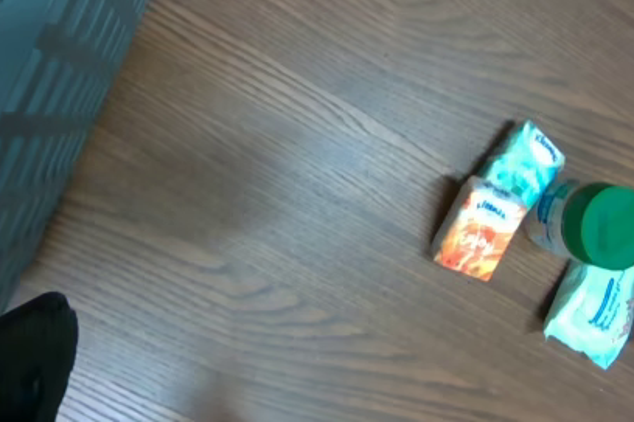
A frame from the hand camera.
Say the depth of the green-lidded container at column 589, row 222. I need it in centimeters. Roughly is fine. Say it as you would aloud. Answer: Thirty-eight centimetres.
what sideways move puts the gripper in line with the green-lidded container (centimeters)? Roughly is fine. Say it as you would aloud. Answer: Eighteen centimetres to the right.
